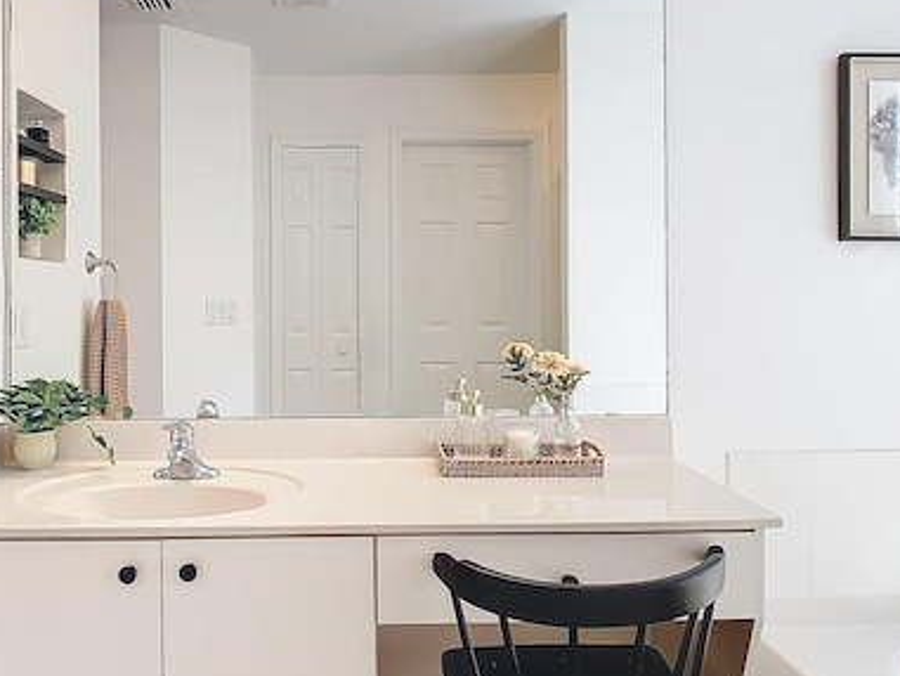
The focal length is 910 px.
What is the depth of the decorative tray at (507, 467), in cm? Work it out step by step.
Edges: (436, 458), (605, 458)
Actual size ≈ 35.4 cm
Apparent size = 605 - 436 = 169 px
Depth = focal length × actual size / apparent size = 910 × 35.4 / 169 = 190.6 cm
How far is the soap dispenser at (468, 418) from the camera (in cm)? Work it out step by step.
Edges: (468, 388), (471, 456)
Actual size ≈ 15.1 cm
Apparent size = √((471 - 468)² + (456 - 388)²) = 68 px
Depth = focal length × actual size / apparent size = 910 × 15.1 / 68 = 202.1 cm
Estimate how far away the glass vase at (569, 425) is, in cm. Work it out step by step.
Edges: (568, 395), (567, 456)
Actual size ≈ 13.4 cm
Apparent size = √((568 - 567)² + (456 - 395)²) = 61 px
Depth = focal length × actual size / apparent size = 910 × 13.4 / 61 = 199.9 cm
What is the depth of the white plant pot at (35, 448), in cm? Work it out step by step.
Edges: (12, 450), (58, 450)
Actual size ≈ 9.7 cm
Apparent size = 58 - 12 = 46 px
Depth = focal length × actual size / apparent size = 910 × 9.7 / 46 = 191.9 cm
